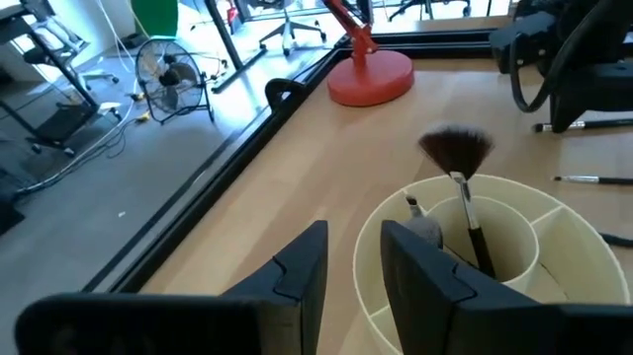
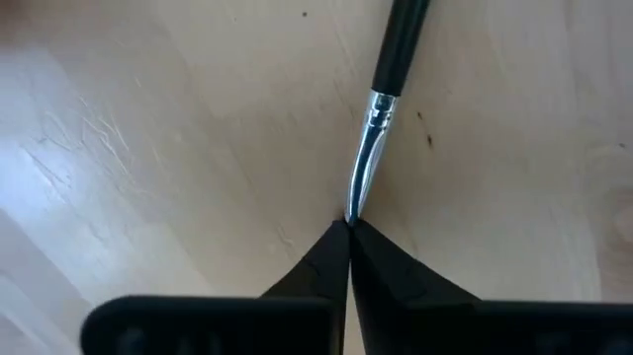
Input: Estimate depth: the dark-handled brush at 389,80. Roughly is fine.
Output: 0.08 m.
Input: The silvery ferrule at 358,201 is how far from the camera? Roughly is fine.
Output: 0.10 m.
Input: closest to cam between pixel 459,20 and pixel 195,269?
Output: Pixel 459,20.
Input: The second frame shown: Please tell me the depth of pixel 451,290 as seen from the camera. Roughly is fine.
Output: 0.06 m.
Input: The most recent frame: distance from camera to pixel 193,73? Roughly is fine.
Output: 0.09 m.
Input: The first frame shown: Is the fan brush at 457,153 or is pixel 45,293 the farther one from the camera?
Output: Pixel 45,293.
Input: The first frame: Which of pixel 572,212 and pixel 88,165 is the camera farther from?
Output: Pixel 88,165.
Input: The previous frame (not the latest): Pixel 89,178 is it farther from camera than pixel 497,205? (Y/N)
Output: Y.
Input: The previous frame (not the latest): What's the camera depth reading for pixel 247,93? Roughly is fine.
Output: 2.71 m.
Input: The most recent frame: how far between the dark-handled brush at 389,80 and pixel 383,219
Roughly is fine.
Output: 0.04 m.
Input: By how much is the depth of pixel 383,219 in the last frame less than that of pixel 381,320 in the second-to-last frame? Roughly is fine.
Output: 0.10 m.
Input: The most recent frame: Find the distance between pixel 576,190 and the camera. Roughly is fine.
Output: 0.08 m.
